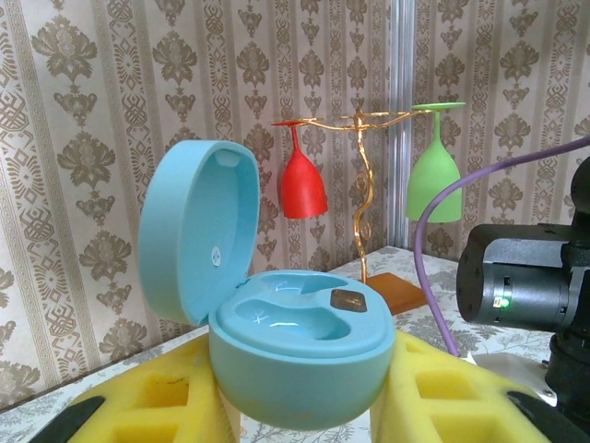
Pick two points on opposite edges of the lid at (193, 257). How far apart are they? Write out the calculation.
True span ~ 3.8 cm
Edge pixels: (185, 322), (210, 141)
Apparent span = sqrt((210 - 185)**2 + (322 - 141)**2) = 183 px
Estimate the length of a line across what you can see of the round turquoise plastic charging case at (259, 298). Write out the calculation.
True span ~ 6.1 cm
Edge pixels: (152, 179), (362, 413)
Apparent span = sqrt((362 - 152)**2 + (413 - 179)**2) = 314 px
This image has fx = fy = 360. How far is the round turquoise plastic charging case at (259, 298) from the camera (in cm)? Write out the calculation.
Depth = focal length * true span / apparent span = 360 * 6.1 / 314 = 7.0 cm
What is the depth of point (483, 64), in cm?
75.3
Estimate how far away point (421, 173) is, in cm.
53.1
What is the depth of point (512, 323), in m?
0.240
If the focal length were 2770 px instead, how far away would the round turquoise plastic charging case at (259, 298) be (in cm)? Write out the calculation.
Depth = focal length * true span / apparent span = 2770 * 6.1 / 314 = 53.8 cm
